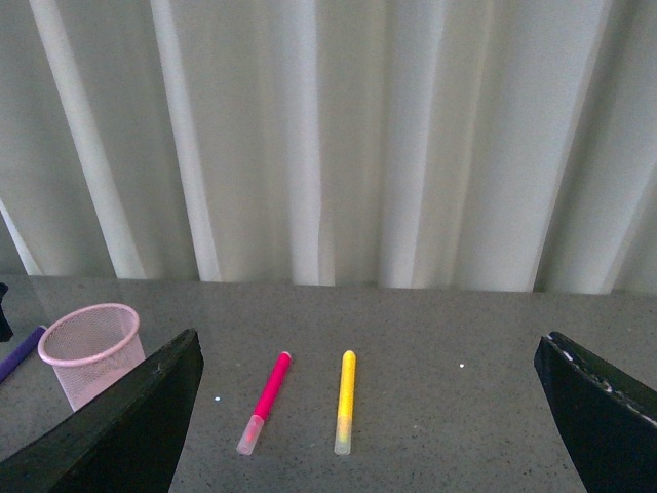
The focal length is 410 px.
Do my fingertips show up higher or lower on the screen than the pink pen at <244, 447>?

higher

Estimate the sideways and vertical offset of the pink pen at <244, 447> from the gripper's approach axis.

left 0.090m, then down 0.293m

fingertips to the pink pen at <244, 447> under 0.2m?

no

